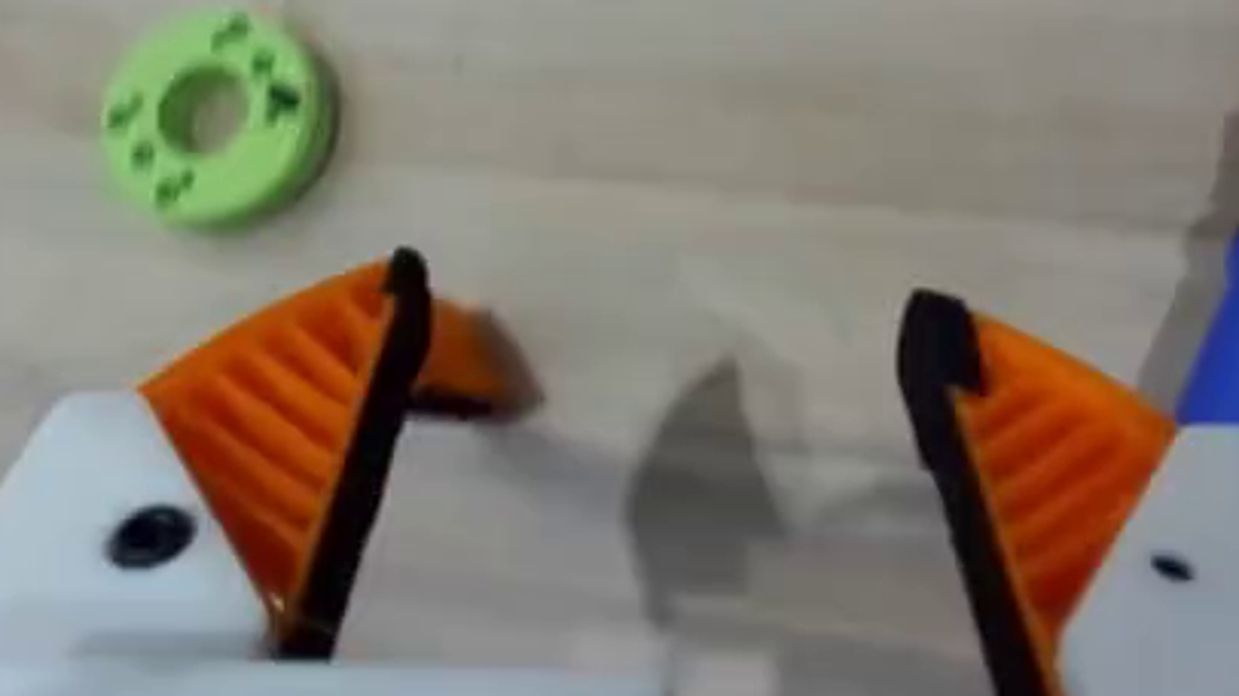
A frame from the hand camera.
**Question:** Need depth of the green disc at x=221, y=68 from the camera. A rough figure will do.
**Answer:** Roughly 43 cm.

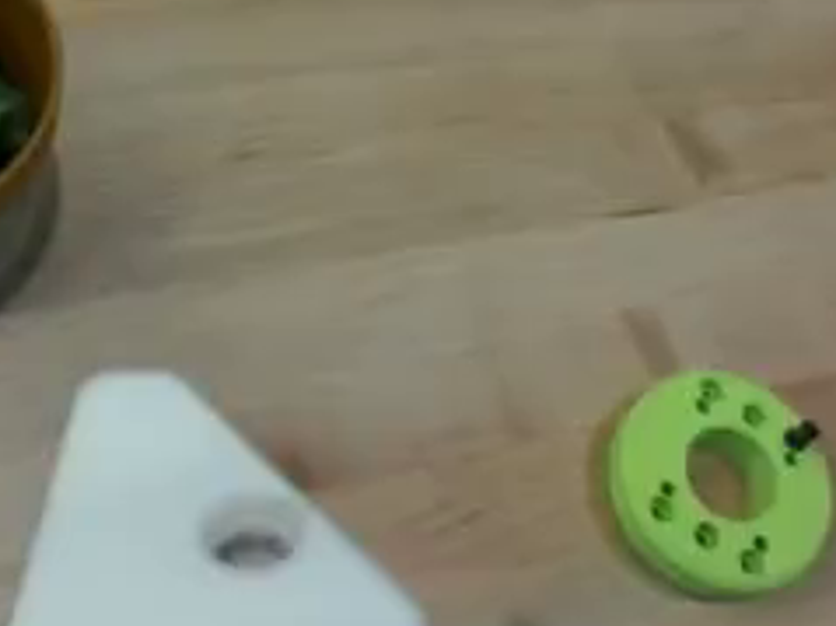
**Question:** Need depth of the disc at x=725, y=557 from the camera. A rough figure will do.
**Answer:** Roughly 47 cm.

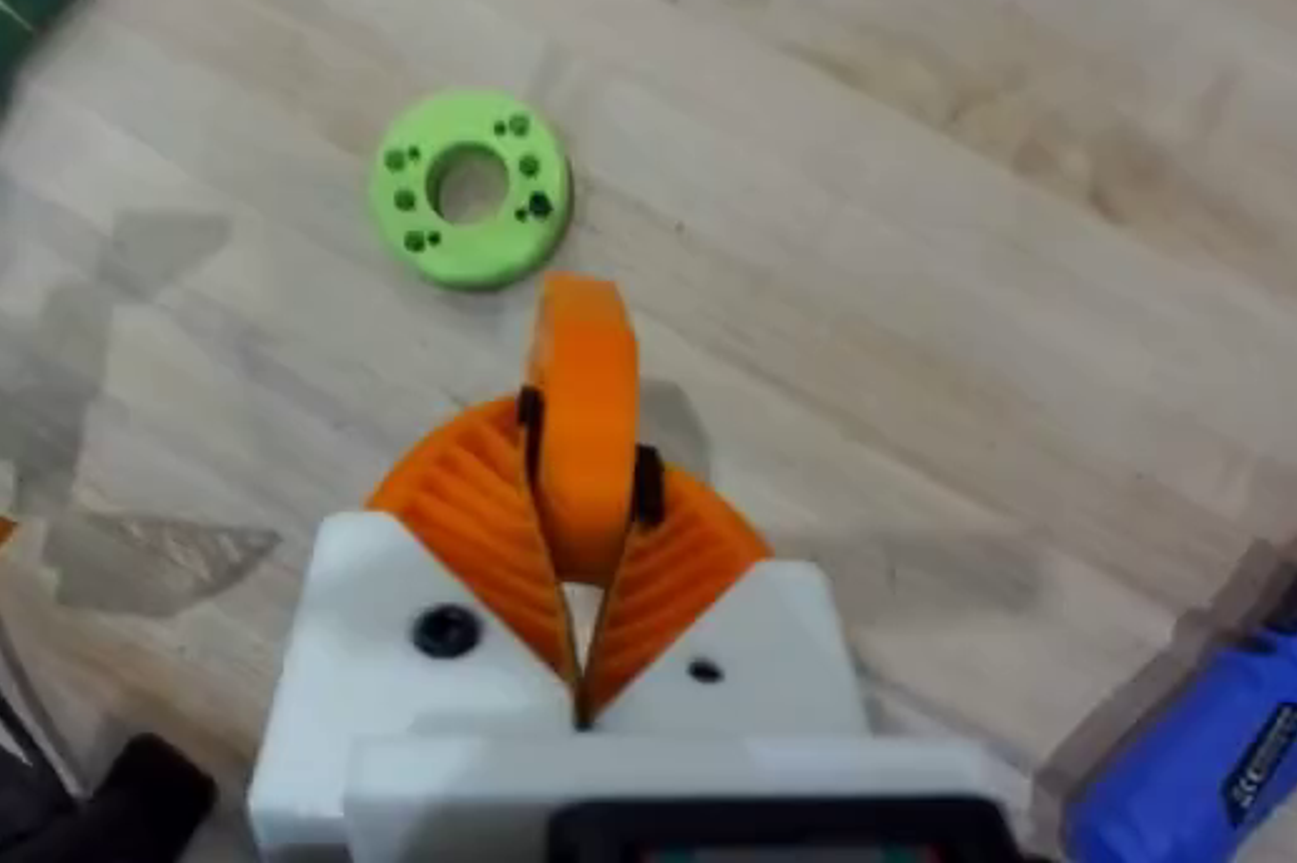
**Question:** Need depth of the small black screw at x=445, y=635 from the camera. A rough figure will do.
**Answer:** Roughly 14 cm.

